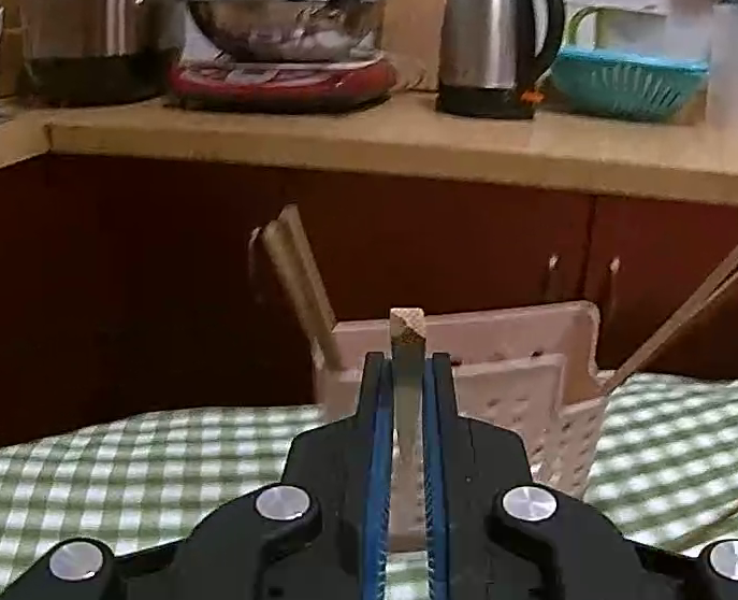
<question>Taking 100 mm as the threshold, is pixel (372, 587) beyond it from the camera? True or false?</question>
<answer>false</answer>
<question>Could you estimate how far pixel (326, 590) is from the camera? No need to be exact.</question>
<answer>72 mm.</answer>
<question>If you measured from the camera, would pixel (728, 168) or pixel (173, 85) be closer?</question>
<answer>Pixel (728, 168) is the nearer one.</answer>
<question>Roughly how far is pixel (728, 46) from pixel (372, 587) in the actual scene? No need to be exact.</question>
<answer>Close to 1101 mm.</answer>
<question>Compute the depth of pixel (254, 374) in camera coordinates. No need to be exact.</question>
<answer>Maybe 896 mm.</answer>
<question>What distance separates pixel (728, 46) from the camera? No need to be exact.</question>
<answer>Somewhere near 901 mm.</answer>
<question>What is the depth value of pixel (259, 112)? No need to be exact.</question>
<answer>It's roughly 870 mm from the lens.</answer>
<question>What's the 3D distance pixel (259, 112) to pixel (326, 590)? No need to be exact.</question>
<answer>It comes to 861 mm.</answer>
